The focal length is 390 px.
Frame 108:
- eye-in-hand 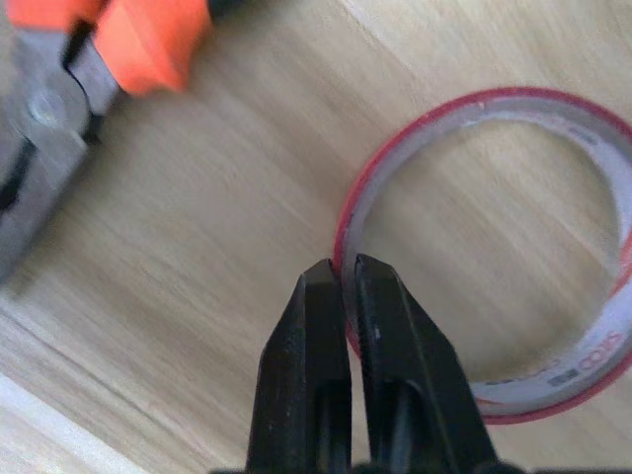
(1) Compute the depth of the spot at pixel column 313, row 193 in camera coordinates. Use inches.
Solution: about 4.3 inches
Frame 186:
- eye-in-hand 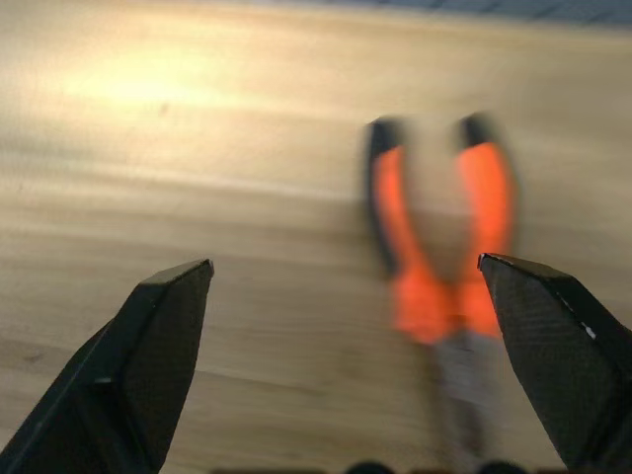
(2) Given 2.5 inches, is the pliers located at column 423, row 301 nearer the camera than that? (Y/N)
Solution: N
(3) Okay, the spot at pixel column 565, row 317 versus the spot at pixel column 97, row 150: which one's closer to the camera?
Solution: the spot at pixel column 565, row 317
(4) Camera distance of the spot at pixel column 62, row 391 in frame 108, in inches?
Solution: about 4.7 inches
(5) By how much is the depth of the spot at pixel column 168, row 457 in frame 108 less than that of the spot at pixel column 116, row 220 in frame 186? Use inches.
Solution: 2.1 inches
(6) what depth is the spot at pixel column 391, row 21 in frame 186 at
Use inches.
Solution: about 7.9 inches
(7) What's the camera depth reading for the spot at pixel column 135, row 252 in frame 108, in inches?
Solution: about 4.3 inches
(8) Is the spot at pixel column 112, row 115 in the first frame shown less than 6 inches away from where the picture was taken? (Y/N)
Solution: Y
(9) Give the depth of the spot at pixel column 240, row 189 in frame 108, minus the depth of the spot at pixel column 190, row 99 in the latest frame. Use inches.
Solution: -3.4 inches
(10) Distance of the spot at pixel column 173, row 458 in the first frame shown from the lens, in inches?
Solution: about 5.0 inches
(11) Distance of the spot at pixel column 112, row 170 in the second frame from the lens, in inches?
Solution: about 7.3 inches
